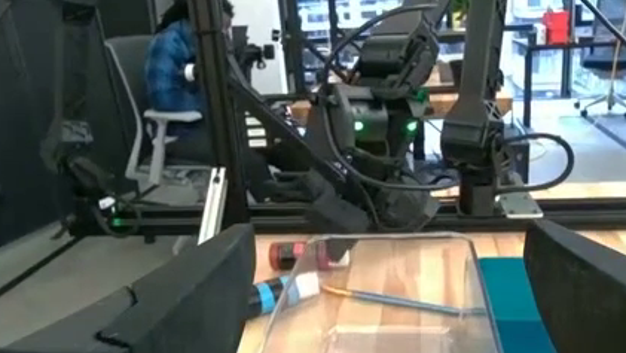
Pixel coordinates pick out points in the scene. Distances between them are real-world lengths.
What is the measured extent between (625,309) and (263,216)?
0.694m

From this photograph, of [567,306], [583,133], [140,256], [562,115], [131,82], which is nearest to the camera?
[567,306]

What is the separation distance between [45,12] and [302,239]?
279.8 cm

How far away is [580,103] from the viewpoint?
410.0 cm

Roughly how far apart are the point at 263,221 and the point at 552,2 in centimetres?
397.0

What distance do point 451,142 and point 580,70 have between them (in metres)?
4.215

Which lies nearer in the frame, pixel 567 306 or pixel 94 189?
pixel 567 306

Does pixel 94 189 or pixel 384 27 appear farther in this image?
pixel 94 189

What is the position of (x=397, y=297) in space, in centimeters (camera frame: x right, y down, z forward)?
(9.5, 13.4, 53.8)

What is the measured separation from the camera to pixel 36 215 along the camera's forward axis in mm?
2950

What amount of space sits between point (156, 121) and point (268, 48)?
2.092 ft

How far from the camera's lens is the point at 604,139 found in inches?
139.05

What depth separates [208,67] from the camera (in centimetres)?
66.5

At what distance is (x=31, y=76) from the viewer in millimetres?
2819

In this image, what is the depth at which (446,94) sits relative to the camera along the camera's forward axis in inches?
66.12

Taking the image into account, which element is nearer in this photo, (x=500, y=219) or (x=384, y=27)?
(x=384, y=27)

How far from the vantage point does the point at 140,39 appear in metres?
2.379

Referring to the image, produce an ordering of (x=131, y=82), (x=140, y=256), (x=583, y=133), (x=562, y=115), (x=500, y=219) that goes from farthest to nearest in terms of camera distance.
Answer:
1. (x=562, y=115)
2. (x=583, y=133)
3. (x=140, y=256)
4. (x=131, y=82)
5. (x=500, y=219)

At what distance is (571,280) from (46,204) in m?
3.329

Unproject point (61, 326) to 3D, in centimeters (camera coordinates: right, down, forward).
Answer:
(-3.2, 1.9, 6.6)

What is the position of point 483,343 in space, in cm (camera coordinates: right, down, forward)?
(12.2, 11.8, 33.8)

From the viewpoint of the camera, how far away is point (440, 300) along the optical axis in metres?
0.518

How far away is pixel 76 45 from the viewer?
75.2 centimetres
